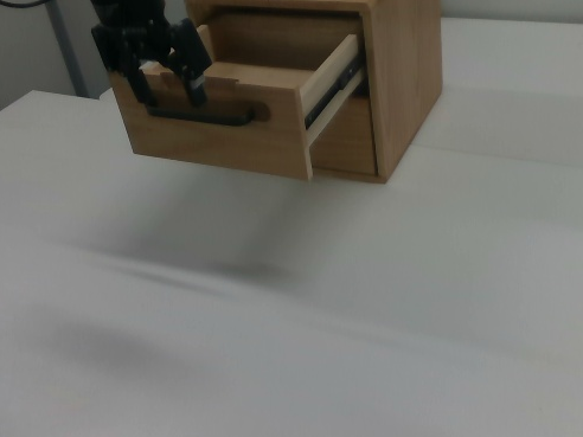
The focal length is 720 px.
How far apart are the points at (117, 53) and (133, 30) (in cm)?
8.2
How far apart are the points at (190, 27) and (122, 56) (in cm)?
10.4
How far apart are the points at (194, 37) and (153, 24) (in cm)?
4.7
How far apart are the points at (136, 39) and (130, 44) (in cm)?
0.9
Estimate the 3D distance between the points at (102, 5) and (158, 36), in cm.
6.6
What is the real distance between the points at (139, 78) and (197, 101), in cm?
9.6
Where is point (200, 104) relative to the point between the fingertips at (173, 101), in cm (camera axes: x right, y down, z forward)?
3.8, 0.7, -3.1
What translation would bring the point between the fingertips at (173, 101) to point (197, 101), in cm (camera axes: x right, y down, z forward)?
3.5, 0.3, -3.6
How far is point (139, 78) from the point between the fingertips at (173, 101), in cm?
5.3
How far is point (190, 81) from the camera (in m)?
0.817
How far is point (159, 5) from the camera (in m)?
0.786
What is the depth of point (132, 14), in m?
0.768
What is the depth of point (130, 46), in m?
0.816
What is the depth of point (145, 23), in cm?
78.8
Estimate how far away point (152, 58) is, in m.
0.820
